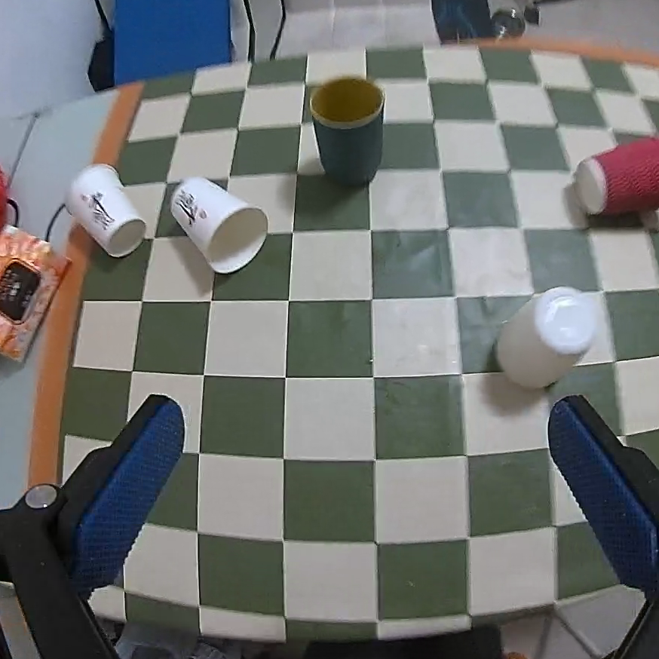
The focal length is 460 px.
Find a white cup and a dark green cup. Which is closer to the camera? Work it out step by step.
White cup: pixel (547, 342), depth ≈ 33.1 cm
Dark green cup: pixel (347, 127), depth ≈ 41.2 cm
Depths: 33.1 < 41.2
Closer: white cup
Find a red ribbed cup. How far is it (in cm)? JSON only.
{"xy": [632, 184], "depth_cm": 42.7}
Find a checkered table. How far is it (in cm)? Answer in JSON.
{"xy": [406, 508], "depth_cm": 36.0}
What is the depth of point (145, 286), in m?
0.46
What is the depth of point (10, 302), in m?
0.40
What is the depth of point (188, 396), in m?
0.41
